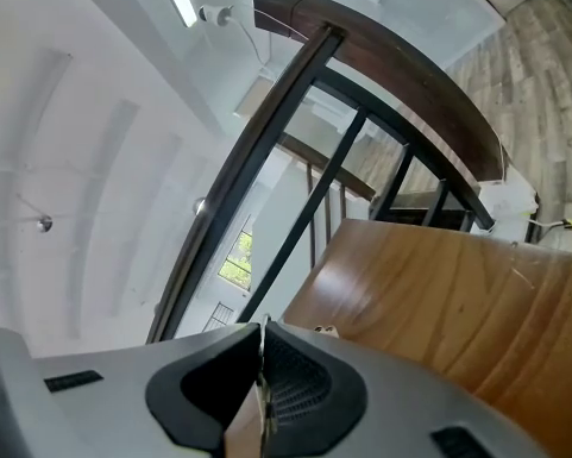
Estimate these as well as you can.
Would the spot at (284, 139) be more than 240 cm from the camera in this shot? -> no
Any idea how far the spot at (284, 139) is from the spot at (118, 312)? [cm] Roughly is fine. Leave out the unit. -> 643
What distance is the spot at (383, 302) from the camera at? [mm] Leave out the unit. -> 164
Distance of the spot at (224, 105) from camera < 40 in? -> no
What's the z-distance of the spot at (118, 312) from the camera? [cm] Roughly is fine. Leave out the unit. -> 382
